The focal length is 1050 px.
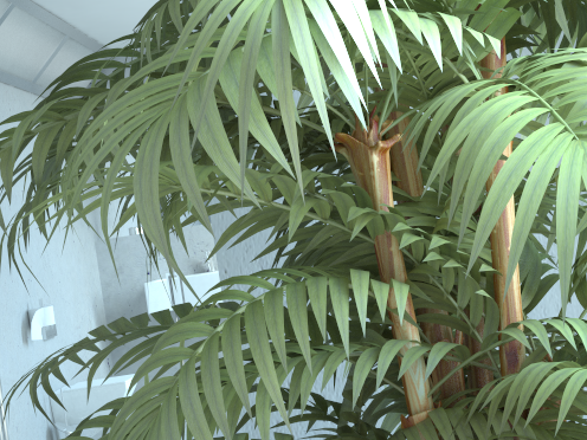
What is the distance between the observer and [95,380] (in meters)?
2.09

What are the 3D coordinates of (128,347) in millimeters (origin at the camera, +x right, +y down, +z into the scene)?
(-321, 248, 2090)

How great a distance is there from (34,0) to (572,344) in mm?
1577

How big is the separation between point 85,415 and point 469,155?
166cm

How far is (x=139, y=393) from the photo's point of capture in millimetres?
829

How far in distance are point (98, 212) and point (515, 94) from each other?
5.11 ft

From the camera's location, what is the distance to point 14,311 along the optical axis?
82.9 inches

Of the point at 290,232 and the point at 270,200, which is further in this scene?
the point at 270,200

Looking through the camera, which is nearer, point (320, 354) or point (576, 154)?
point (576, 154)

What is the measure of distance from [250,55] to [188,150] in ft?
0.27

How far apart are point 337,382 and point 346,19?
156 cm

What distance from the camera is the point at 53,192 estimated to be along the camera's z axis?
3.89 feet

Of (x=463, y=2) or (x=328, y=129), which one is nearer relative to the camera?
(x=328, y=129)

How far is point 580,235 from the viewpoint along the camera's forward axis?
122 centimetres

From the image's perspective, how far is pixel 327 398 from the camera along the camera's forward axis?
204 centimetres

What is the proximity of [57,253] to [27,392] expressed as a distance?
0.28 meters

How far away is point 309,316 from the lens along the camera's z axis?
1.02 meters

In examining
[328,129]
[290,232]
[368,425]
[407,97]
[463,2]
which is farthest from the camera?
[368,425]

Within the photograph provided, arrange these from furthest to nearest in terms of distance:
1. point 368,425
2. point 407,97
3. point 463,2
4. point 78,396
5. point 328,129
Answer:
point 78,396 > point 368,425 > point 407,97 > point 463,2 > point 328,129

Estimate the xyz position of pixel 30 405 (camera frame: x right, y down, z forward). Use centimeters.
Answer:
(-51, 36, 210)

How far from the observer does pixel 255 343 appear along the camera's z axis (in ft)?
2.64

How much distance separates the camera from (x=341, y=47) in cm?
53

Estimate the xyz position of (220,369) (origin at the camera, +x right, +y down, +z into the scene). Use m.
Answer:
(-0.06, 0.13, 0.90)
